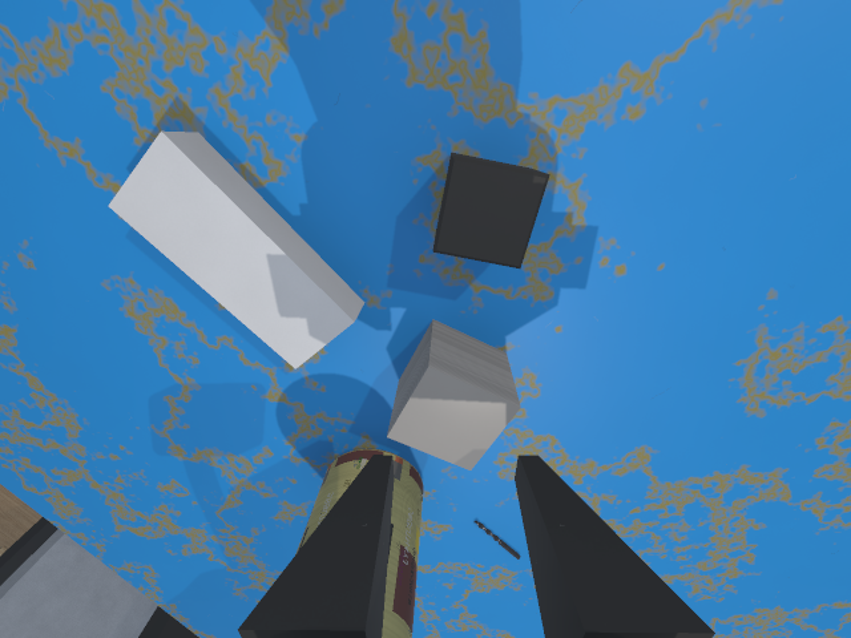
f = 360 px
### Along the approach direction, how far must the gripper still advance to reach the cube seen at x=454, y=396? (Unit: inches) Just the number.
0.8

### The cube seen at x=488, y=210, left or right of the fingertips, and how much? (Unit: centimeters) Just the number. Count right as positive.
+1.1

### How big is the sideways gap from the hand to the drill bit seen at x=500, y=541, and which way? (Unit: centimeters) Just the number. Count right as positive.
+4.2

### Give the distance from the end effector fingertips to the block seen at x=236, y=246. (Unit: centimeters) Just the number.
12.9

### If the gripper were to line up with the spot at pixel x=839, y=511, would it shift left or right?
right

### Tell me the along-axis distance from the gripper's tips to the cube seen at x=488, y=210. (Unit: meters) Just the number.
0.032

